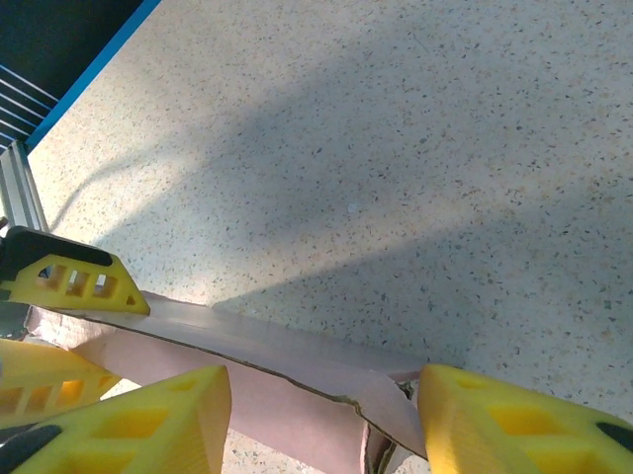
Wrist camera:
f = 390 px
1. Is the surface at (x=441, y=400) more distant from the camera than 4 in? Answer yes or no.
no
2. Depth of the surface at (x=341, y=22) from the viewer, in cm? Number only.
35.9
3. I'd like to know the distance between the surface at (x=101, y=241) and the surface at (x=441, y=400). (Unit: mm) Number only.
432
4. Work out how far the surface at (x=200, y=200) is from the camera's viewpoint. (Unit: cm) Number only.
36.8
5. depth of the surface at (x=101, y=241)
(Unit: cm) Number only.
41.9
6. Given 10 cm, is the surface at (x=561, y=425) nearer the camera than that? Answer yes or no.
yes
